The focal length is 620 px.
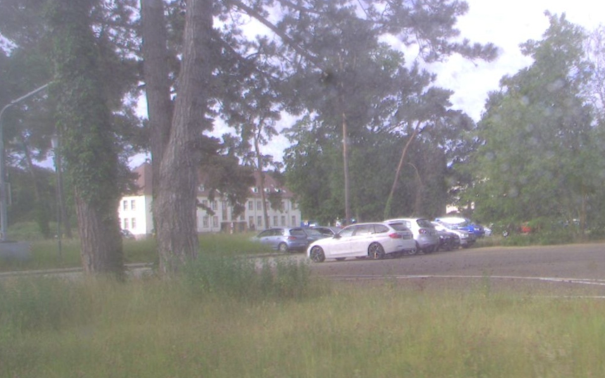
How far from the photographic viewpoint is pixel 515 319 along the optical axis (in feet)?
21.2

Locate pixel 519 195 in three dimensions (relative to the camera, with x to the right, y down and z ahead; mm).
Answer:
(10878, 287, 30121)

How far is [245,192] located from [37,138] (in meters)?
34.8

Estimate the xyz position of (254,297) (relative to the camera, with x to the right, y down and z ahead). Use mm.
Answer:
(-651, 1458, 8810)

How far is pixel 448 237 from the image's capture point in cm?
2773

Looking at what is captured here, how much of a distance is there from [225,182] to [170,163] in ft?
102

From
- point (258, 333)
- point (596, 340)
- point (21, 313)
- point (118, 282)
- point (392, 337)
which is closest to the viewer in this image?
point (596, 340)

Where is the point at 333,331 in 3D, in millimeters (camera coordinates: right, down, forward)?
(312, 1353, 6090)

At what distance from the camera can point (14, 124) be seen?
130ft

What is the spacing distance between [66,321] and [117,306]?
0.59 metres

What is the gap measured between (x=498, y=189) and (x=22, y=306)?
23.5 m

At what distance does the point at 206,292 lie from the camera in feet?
29.1

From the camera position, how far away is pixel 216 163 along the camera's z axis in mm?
41776

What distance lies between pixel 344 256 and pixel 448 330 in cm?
1875

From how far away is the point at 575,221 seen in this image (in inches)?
1030

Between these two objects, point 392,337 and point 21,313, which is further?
point 21,313

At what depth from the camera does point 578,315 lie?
5.77m

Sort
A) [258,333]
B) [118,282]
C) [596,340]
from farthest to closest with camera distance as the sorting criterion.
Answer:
1. [118,282]
2. [258,333]
3. [596,340]

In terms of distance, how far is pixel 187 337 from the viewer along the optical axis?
6.30 m

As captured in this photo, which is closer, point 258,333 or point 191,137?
point 258,333

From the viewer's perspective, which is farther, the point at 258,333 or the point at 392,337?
the point at 258,333

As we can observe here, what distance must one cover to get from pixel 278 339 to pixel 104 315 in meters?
3.28

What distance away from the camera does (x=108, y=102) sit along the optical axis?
40.5ft
